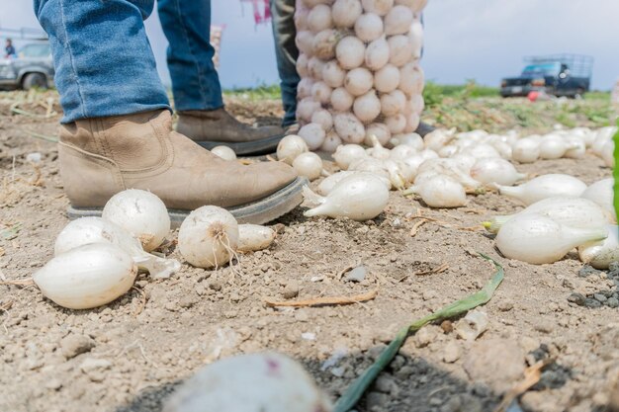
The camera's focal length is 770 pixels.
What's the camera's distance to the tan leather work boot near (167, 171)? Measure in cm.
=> Maybe 94.4 centimeters.
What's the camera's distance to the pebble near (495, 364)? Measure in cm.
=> Maybe 63.9 centimeters.
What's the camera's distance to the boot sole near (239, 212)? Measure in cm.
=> Maybe 93.9 centimeters.
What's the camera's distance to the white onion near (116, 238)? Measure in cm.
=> Maybe 79.9 centimeters.
